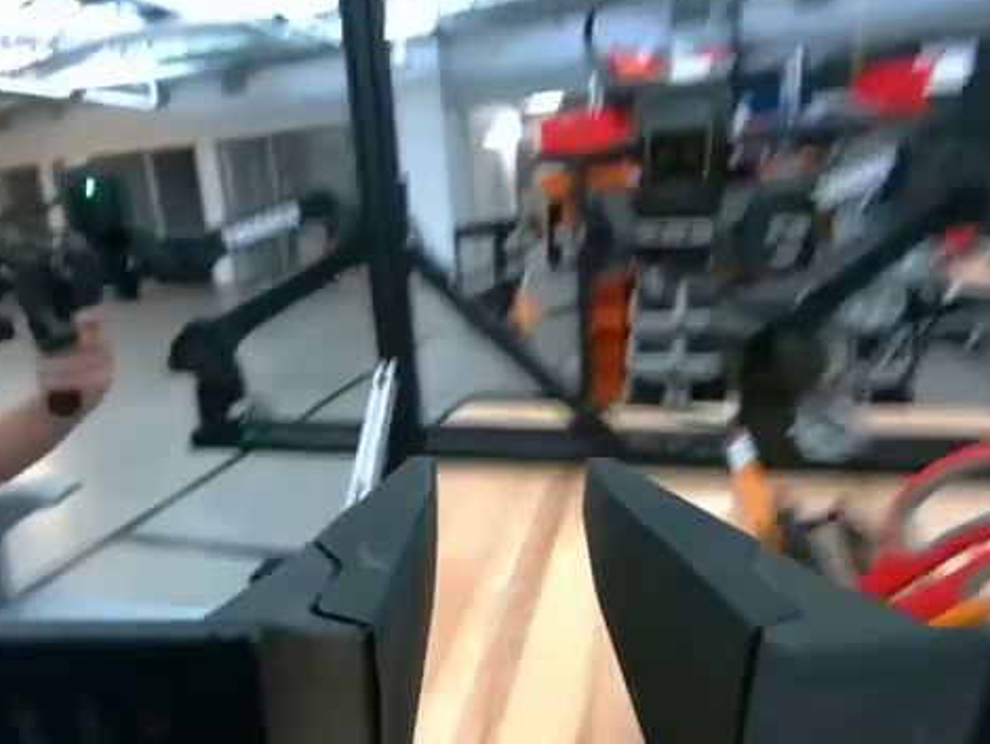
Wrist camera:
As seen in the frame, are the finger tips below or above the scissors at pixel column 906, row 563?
above
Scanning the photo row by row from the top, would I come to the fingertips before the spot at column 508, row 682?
yes
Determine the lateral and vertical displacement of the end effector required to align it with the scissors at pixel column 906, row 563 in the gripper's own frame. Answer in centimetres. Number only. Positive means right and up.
+17.8, -11.5
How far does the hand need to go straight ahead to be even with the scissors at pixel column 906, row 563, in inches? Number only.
5.3
